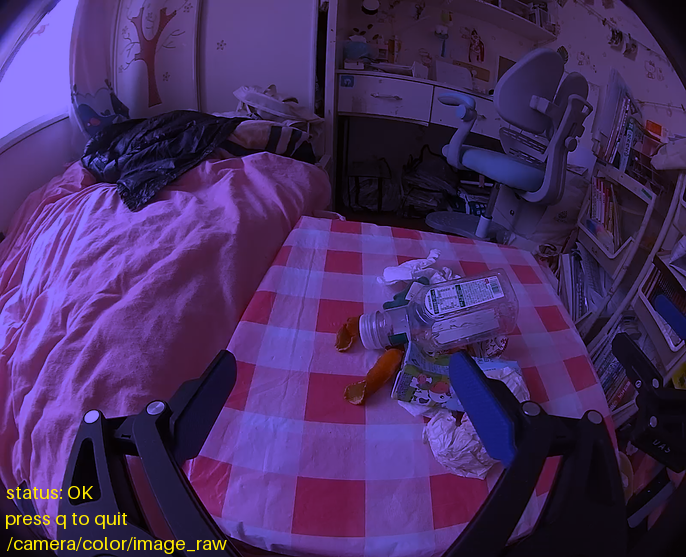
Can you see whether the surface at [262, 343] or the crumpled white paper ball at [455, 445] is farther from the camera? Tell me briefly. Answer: The surface at [262, 343] lies farther out.
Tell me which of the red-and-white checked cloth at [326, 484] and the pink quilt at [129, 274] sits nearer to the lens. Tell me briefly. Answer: Closer: the red-and-white checked cloth
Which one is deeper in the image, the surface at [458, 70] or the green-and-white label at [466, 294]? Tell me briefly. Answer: Probably the surface at [458, 70].
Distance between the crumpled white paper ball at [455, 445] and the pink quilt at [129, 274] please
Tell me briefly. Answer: Straight line: 410 mm.
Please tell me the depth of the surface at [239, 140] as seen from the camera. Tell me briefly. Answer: Maybe 606 mm.
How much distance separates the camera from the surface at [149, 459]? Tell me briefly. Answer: 42 mm or so.
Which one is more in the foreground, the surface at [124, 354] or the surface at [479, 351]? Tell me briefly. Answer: The surface at [124, 354].
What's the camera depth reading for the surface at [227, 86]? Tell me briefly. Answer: Around 882 mm.
